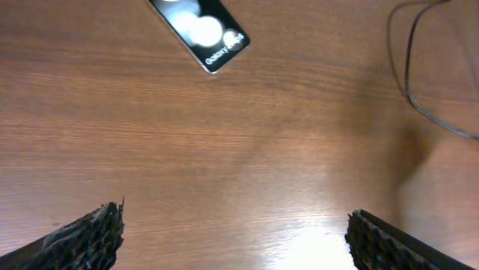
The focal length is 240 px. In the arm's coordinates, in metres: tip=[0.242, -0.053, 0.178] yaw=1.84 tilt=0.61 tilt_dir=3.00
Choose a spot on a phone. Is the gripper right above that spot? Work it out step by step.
Phone: at (200, 19)
Going straight down, the gripper lands at: (193, 180)
Error right in the picture ≈ 0.000 m
Error up in the picture ≈ 0.186 m
Picture right, in the arm's axes = (cos(yaw), sin(yaw)) = (cos(1.84), sin(1.84)) = (-0.266, 0.964)
Picture up, in the arm's axes = (-sin(yaw), cos(yaw)) = (-0.964, -0.266)
Move = error right · picture right + error up · picture up = 0.000 · (-0.266, 0.964) + 0.186 · (-0.964, -0.266) = (-0.179, -0.049) m
New position = tip + move = (0.242, -0.053) + (-0.179, -0.049) = (0.063, -0.102) m
Length of the move = √((-0.179)² + (-0.049)²) = 0.186 m
Lined up (within 0.02 m)? 0.186 ≥ 0.02, so no
